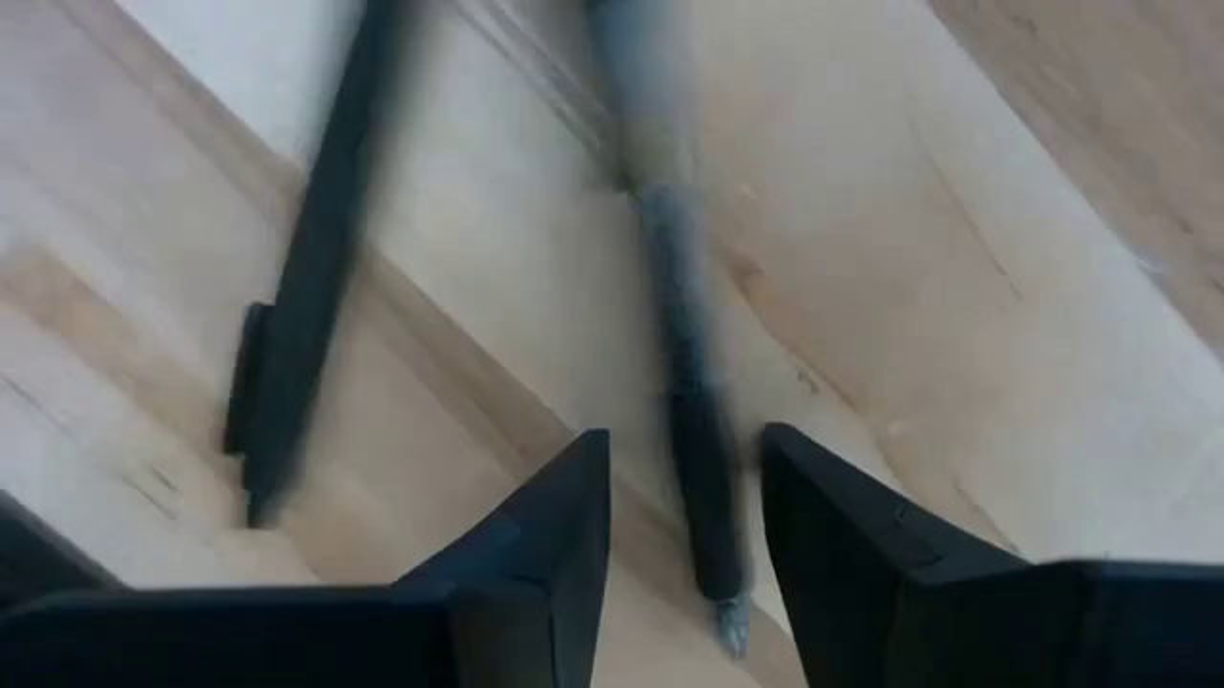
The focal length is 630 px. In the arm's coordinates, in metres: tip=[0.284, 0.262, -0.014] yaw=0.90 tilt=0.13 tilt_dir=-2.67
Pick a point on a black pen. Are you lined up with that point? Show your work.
Black pen: pixel (316, 287)
Where the gripper would land: (679, 453)
Gap right in the image ≈ -0.058 m
Gap up in the image ≈ 0.030 m
Image right, in the arm's axes = (cos(yaw), sin(yaw)) = (cos(0.90), sin(0.90)) = (0.622, 0.783)
Image up, in the arm's axes = (-sin(yaw), cos(yaw)) = (-0.783, 0.622)
Move = gap right × image right + gap up × image up = -0.058 × (0.622, 0.783) + 0.030 × (-0.783, 0.622) = (-0.060, -0.027) m
Goal = tip + move = (0.284, 0.262) + (-0.060, -0.027) = (0.224, 0.235) m
Distance to move = √((-0.060)² + (-0.027)²) = 0.066 m
Lined up (within 0.02 m)? 0.066 ≥ 0.02, so no
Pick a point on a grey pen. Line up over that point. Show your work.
Grey pen: pixel (679, 364)
Where the gripper would land: (679, 453)
Gap right in the image ≈ 0.000 m
Gap up in the image ≈ 0.019 m
Image right, in the arm's axes = (cos(yaw), sin(yaw)) = (cos(0.90), sin(0.90)) = (0.622, 0.783)
Image up, in the arm's axes = (-sin(yaw), cos(yaw)) = (-0.783, 0.622)
Move = gap right × image right + gap up × image up = 0.000 × (0.622, 0.783) + 0.019 × (-0.783, 0.622) = (-0.015, 0.012) m
Goal = tip + move = (0.284, 0.262) + (-0.015, 0.012) = (0.269, 0.274) m
Distance to move = √((-0.015)² + 0.012²) = 0.019 m
Already lined up (within 0.02 m)? 0.019 < 0.02, so yes
